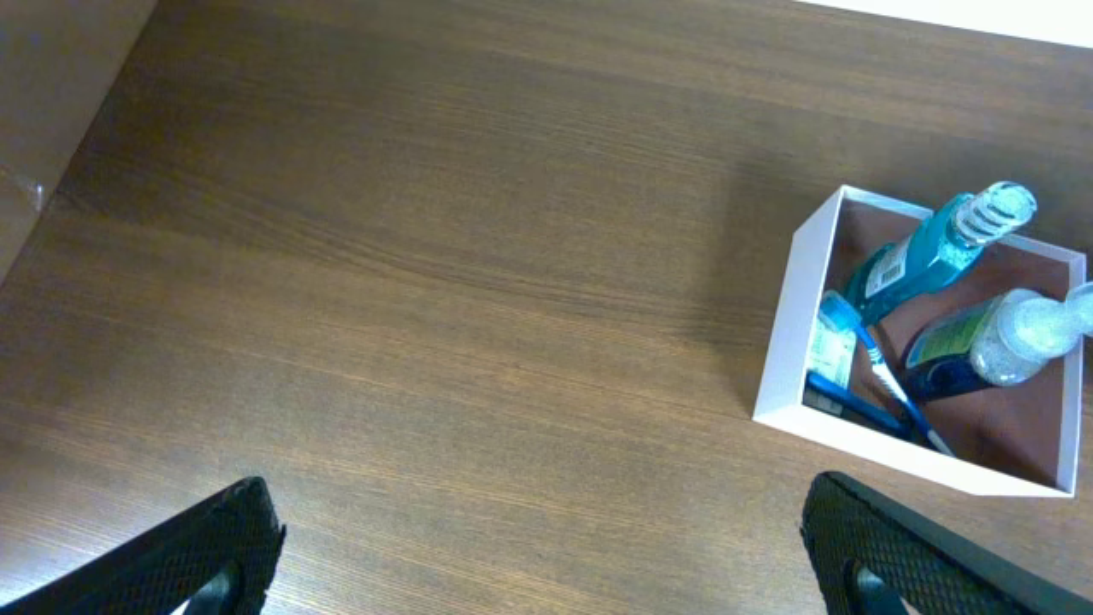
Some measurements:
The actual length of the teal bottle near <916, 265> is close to 0.156 meters.
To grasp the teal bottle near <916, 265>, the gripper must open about 0.047 meters.
